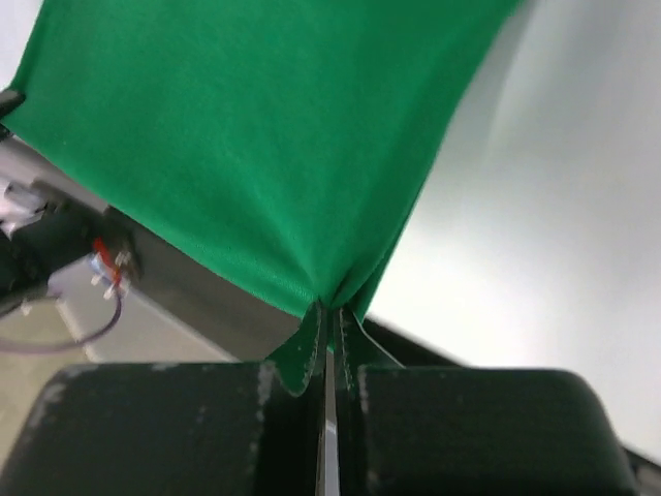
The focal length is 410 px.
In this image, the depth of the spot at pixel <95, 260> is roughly fifty centimetres.
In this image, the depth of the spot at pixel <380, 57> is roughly sixteen centimetres.
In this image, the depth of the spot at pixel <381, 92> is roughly seventeen centimetres.
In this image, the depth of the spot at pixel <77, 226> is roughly forty-four centimetres.
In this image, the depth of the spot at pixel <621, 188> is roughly sixteen centimetres.
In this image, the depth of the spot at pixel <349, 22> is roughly seventeen centimetres.
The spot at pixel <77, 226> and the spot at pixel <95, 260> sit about seven centimetres from each other.
